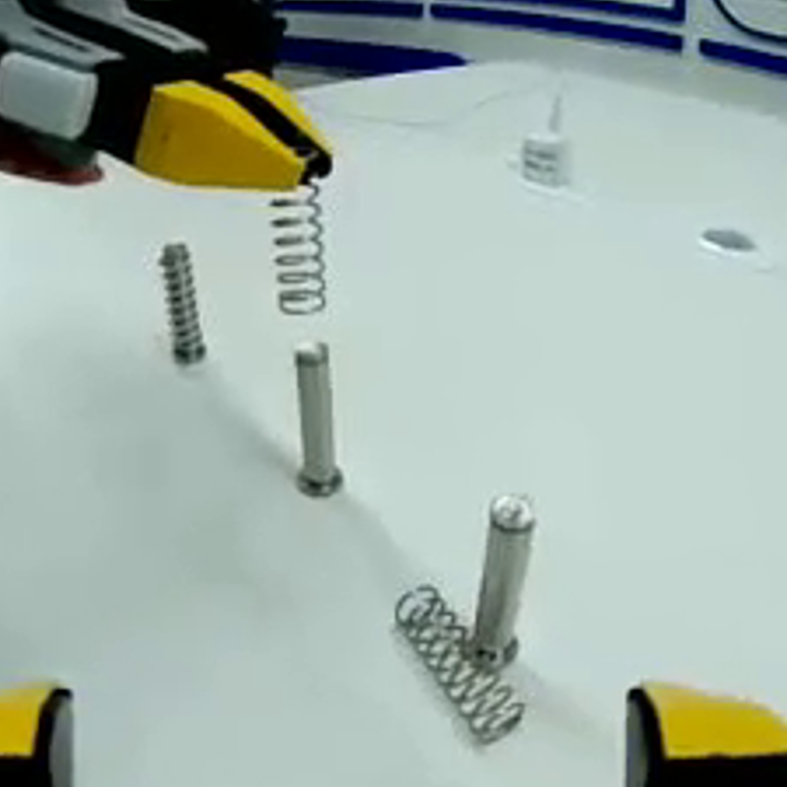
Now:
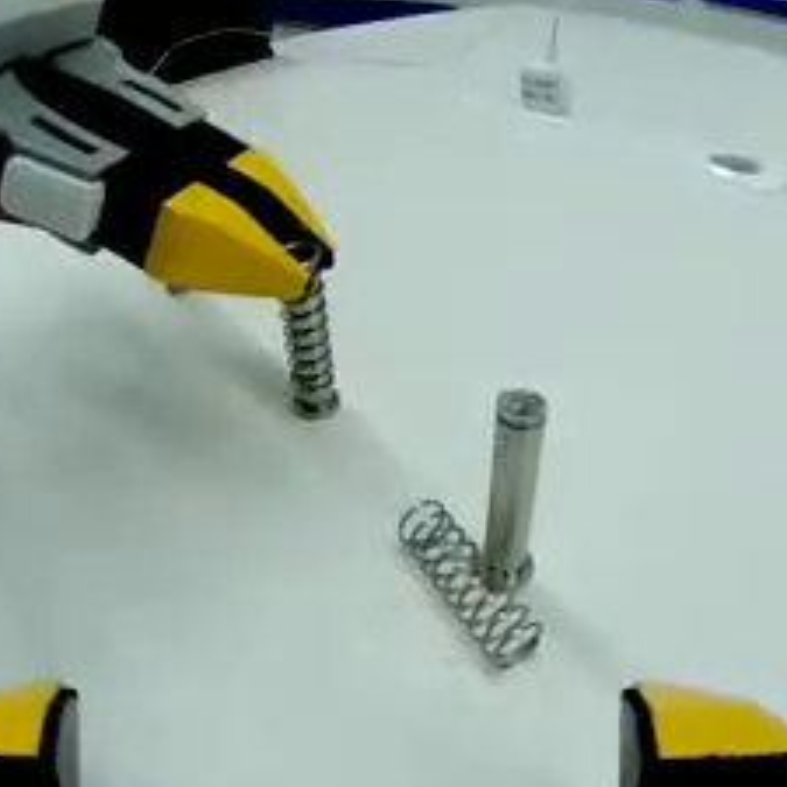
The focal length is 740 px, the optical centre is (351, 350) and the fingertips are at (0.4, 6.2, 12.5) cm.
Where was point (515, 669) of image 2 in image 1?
[500, 743]
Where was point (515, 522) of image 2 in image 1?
[503, 611]
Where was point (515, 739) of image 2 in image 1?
out of view
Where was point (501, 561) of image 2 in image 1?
[489, 644]
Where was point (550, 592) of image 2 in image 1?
[534, 672]
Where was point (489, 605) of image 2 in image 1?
[477, 685]
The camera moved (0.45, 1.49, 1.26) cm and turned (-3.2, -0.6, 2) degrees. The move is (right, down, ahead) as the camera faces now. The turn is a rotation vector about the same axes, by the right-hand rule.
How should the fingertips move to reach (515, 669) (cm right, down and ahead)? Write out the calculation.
Same point in image 1: (500, 743)
Lens distortion: too large to triangulate
Estimated depth ≈ 16.6 cm
Right of the camera ≈ 4.0 cm
Down from the camera ≈ 7.8 cm
From the fingertips = (right, down, depth) − fingertips = (4.0, 7.8, 16.6) − (0.4, 6.2, 12.5) = (3.6, 1.6, 4.1) cm
If I closed now, would that point be between the fingertips? no
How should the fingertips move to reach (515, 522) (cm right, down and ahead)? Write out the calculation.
Same point in image 1: (503, 611)
Lens distortion: too large to triangulate
Estimated depth ≈ 17.6 cm
Right of the camera ≈ 4.0 cm
Down from the camera ≈ 4.3 cm
From the fingertips = (right, down, depth) − fingertips = (4.0, 4.3, 17.6) − (0.4, 6.2, 12.5) = (3.6, -1.9, 5.1) cm
If I closed now, would that point be between the fingertips? no
